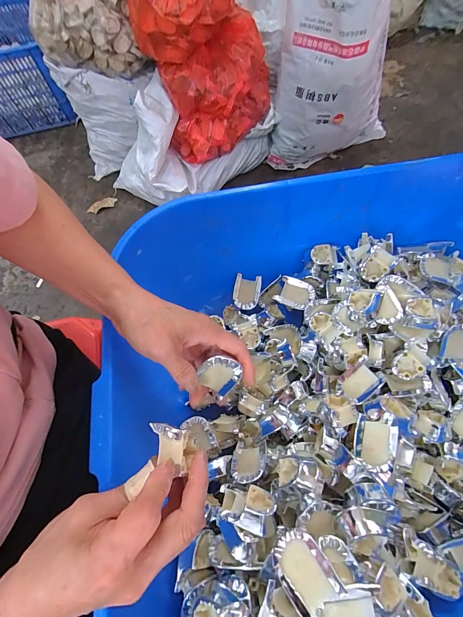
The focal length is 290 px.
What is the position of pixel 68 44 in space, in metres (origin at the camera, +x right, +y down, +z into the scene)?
(-0.497, -0.803, 0.891)

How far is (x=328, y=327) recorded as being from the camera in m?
0.366

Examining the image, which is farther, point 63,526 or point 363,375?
point 363,375

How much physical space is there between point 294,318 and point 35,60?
1.426 metres

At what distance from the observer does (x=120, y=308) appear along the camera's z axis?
0.810 feet

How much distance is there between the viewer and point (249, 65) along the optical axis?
919 millimetres

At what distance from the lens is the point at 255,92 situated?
0.954 meters

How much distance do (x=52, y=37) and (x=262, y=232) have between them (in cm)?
104.9

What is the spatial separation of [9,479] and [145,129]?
1.010 m

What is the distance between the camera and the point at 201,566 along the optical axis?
280 mm

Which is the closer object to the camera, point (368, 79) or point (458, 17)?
point (368, 79)

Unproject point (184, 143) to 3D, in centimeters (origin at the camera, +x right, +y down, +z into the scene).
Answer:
(-16.4, -57.8, 102.5)

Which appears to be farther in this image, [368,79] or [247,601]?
[368,79]

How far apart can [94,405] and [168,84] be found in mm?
1007

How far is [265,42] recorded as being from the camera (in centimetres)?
104.2

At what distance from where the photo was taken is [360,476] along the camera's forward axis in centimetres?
27.3

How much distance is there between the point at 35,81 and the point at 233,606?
66.47 inches

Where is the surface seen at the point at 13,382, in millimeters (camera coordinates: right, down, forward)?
(-185, 63, 248)

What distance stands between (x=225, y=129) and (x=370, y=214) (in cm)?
77.5

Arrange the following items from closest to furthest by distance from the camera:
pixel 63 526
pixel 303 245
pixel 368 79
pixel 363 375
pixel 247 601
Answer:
pixel 63 526
pixel 247 601
pixel 363 375
pixel 303 245
pixel 368 79

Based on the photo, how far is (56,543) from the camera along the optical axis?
0.576ft

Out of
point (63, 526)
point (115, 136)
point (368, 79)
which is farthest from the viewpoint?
point (115, 136)

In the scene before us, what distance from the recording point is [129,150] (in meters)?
1.115
